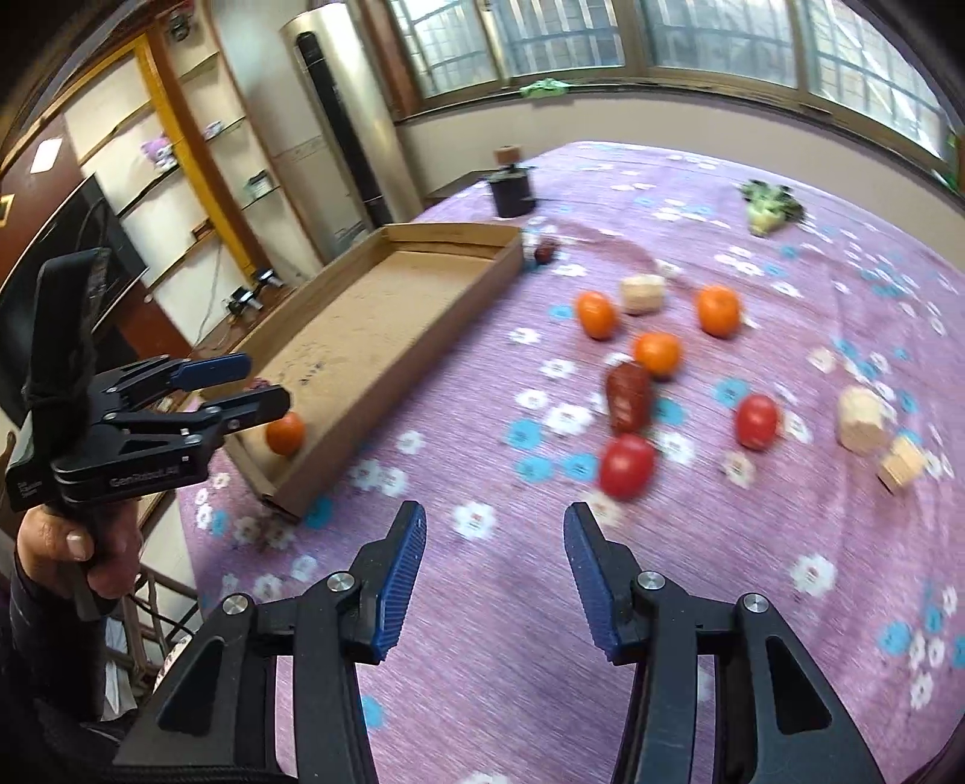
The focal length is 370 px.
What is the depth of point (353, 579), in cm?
7.6
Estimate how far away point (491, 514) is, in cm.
19.1
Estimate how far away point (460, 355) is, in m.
0.277
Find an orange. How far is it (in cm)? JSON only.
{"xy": [718, 303], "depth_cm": 21.0}
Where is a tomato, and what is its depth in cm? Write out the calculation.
Pixel: (628, 461)
Endpoints: (611, 497), (641, 437)
Apparent size = √((641 - 611)² + (497 - 437)²) = 67 px
Real size ≈ 3.2 cm
Depth = focal length · real size / apparent size = 370 · 3.2 / 67 = 17.7 cm
